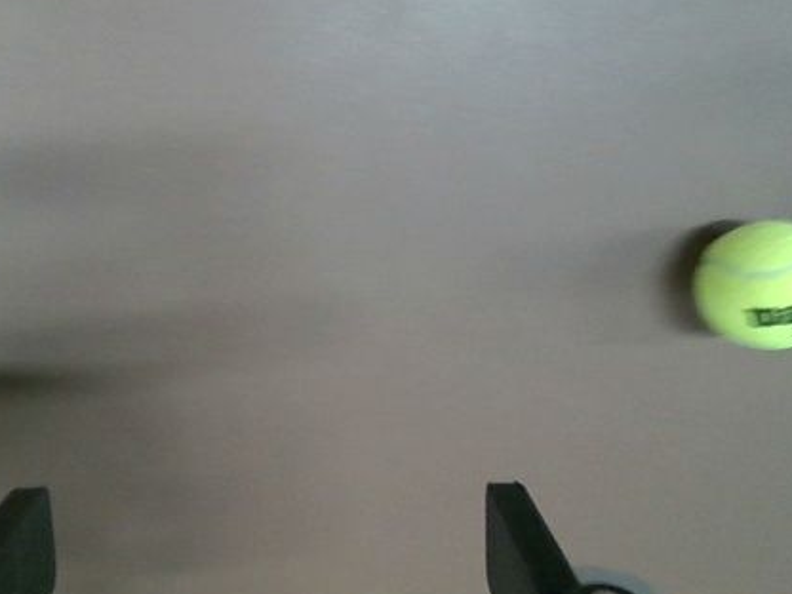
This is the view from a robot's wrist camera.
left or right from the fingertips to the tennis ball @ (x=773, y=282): Right.
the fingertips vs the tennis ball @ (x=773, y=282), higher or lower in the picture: Lower.
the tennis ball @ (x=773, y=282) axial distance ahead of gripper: 20 centimeters.
